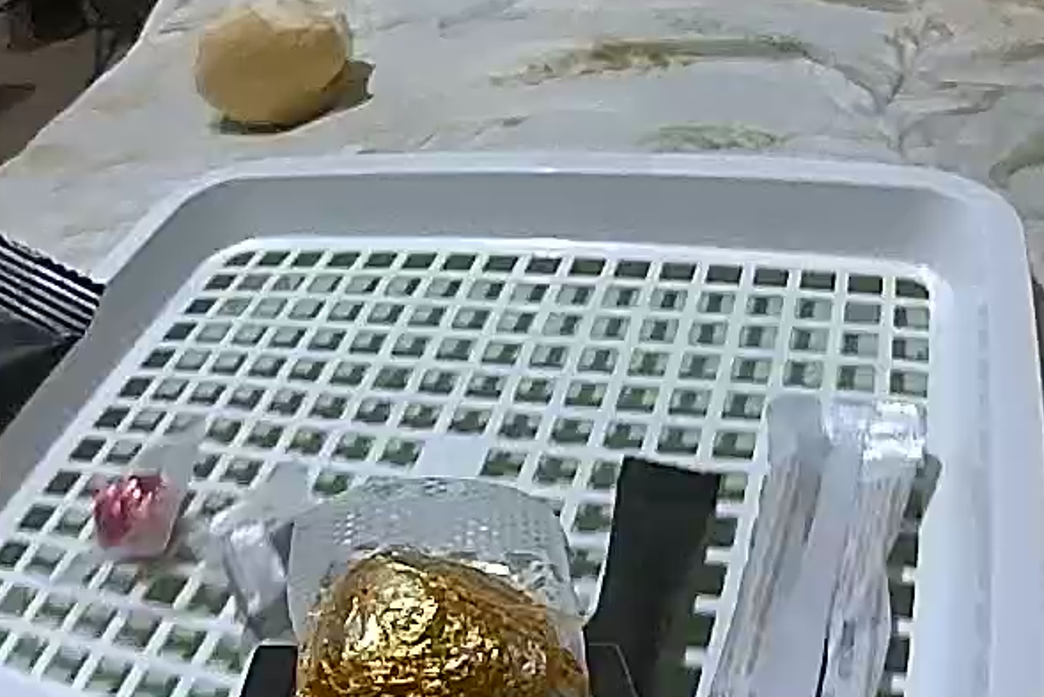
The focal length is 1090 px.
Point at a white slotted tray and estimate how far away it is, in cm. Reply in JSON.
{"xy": [328, 313], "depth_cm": 37.9}
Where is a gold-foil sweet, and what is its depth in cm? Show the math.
Position in the image: (436, 665)
Edge pixels: (305, 639), (585, 695)
Size in the image = sqrt((585 - 305)^2 + (695 - 639)^2) = 286 px
Real size: about 2.9 cm
Distance = focal length * real size / size in the image = 1090 * 2.9 / 286 = 11.1 cm
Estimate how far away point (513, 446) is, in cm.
30.8
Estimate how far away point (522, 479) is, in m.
0.298
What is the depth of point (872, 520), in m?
0.242
